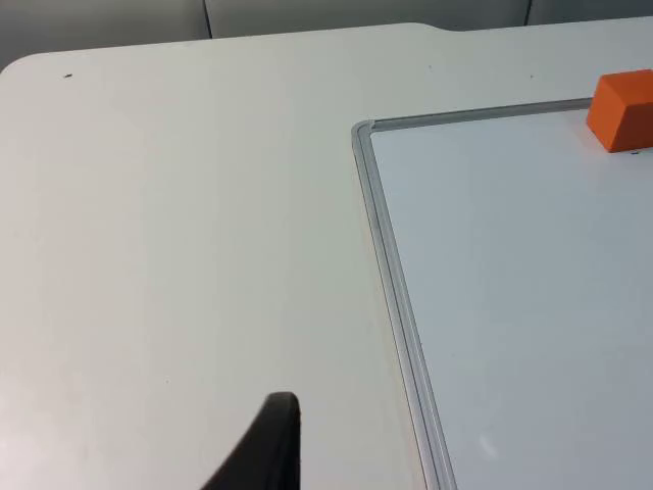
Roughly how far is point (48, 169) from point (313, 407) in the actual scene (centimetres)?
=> Roughly 35.9 centimetres in a straight line.
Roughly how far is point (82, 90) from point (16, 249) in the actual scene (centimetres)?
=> Roughly 24.0 centimetres in a straight line.
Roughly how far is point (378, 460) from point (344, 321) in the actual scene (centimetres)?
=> Roughly 10.9 centimetres in a straight line.
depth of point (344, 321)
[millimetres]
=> Somewhere near 463 millimetres.
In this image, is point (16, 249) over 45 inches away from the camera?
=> no
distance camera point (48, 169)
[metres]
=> 0.593 metres, roughly.
